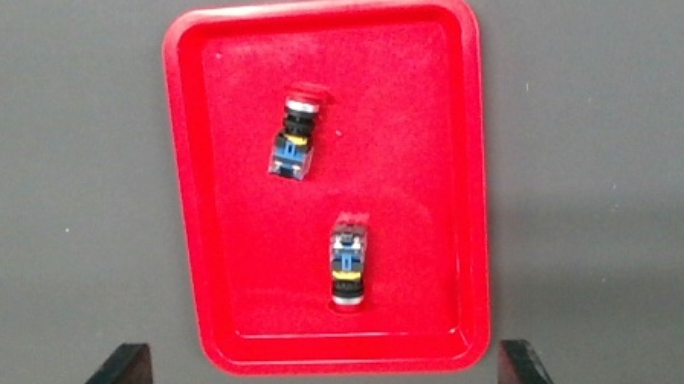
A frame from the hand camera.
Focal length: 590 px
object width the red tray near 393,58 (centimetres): 26.8
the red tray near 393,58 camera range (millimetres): 512
